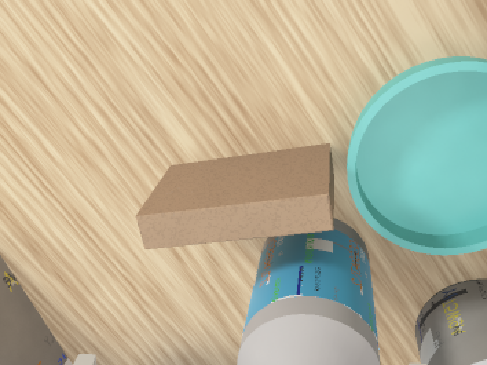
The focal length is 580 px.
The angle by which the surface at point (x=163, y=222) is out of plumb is 89 degrees.
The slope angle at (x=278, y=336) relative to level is 55 degrees.
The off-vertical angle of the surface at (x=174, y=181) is 0 degrees.
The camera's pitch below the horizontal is 66 degrees.
